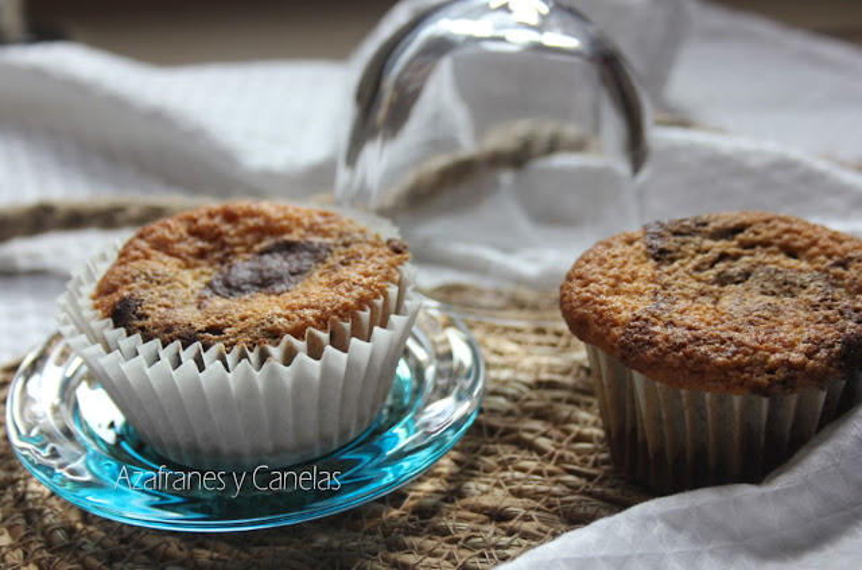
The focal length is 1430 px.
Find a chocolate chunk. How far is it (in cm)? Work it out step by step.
Pixel: (271, 268)
Edges: (209, 290), (332, 247)
Size in the image = sqrt((332 - 209)**2 + (290 - 247)**2) = 130 px
Real size ~ 2.6 cm
Depth = focal length * real size / size in the image = 1430 * 2.6 / 130 = 28.6 cm
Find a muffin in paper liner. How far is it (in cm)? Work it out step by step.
Pixel: (244, 382)
Edges: (90, 371), (389, 384)
Size in the image = sqrt((389 - 90)**2 + (384 - 371)**2) = 299 px
Real size ~ 5.7 cm
Depth = focal length * real size / size in the image = 1430 * 5.7 / 299 = 27.3 cm
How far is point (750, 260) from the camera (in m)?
0.281
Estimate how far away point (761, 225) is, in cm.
29.0
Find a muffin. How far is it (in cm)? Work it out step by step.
Pixel: (244, 332)
Edges: (66, 340), (414, 318)
Size in the image = sqrt((414 - 66)**2 + (340 - 318)**2) = 349 px
Real size ~ 6.7 cm
Depth = focal length * real size / size in the image = 1430 * 6.7 / 349 = 27.5 cm
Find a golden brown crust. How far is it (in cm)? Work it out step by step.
Pixel: (247, 275)
Edges: (93, 294), (408, 256)
Size in the image = sqrt((408 - 93)**2 + (294 - 256)**2) = 317 px
Real size ~ 6.4 cm
Depth = focal length * real size / size in the image = 1430 * 6.4 / 317 = 28.9 cm
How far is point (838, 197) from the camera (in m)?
0.370
